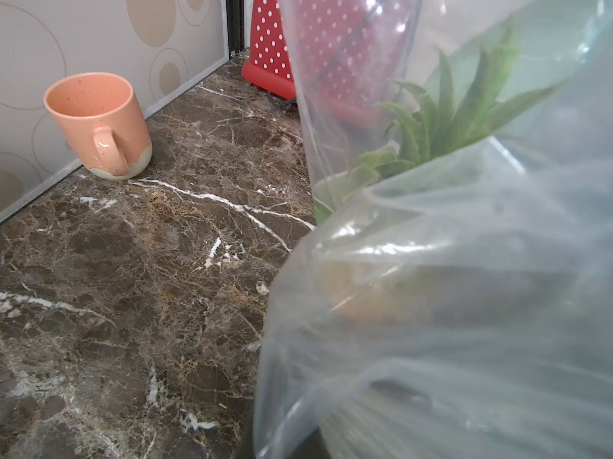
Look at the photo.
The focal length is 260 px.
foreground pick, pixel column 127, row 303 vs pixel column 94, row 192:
Pixel column 127, row 303
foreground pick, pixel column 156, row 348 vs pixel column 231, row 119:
Pixel column 156, row 348
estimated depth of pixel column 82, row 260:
25.7 centimetres
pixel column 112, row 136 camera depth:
25.1 centimetres
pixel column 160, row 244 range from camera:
28.4 centimetres
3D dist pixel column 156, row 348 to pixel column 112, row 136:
20.9 centimetres
